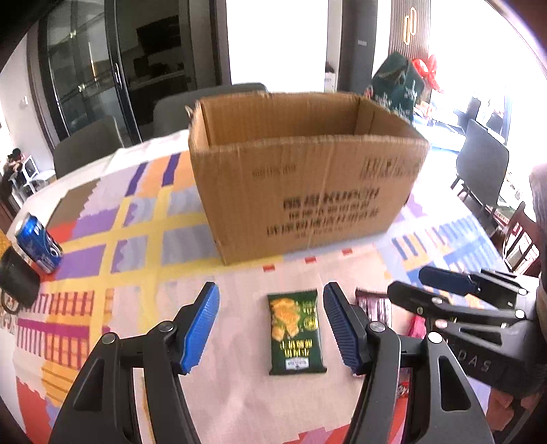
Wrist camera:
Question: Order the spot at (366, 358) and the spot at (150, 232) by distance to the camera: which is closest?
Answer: the spot at (366, 358)

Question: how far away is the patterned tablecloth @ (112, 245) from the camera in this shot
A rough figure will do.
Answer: 26 cm

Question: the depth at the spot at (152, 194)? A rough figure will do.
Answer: 34 cm

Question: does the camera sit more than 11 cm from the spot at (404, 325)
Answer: yep

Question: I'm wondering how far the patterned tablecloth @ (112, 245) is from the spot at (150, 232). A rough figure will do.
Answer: 7 cm

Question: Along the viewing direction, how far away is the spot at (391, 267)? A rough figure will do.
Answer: 24 cm

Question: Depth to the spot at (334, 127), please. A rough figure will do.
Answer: 28 cm

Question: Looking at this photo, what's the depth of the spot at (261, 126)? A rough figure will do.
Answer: 26 cm

